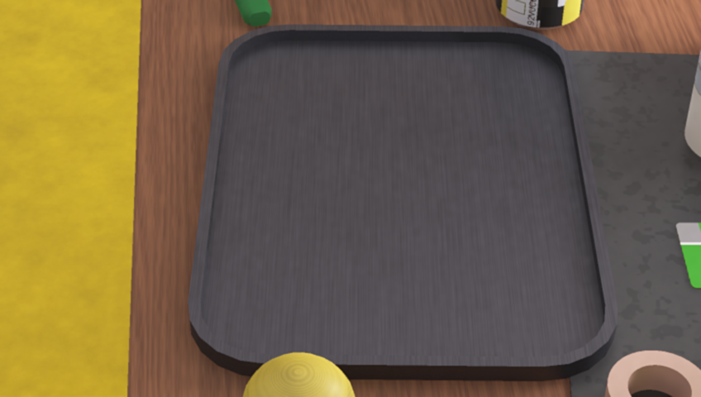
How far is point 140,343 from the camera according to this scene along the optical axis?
78.4cm

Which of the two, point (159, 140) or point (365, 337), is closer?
point (365, 337)

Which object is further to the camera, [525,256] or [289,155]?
[289,155]

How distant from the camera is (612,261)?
831 mm

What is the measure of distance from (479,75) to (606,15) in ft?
0.404

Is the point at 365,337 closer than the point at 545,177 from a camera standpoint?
Yes

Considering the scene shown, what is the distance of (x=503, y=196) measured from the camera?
868mm

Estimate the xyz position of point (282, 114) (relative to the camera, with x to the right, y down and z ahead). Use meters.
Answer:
(-0.043, -0.053, 0.926)

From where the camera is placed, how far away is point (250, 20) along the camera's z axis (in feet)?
3.279

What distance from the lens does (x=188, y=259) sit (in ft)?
2.735

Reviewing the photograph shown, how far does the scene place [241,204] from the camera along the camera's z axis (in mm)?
861

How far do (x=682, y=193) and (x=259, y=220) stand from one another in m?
0.253

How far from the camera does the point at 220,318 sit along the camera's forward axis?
0.791 metres

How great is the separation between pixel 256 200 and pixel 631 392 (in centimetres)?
24.9

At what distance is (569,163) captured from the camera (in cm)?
89.1

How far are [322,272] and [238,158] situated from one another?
0.370 ft

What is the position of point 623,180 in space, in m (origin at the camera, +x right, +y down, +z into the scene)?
(0.165, -0.011, 0.884)
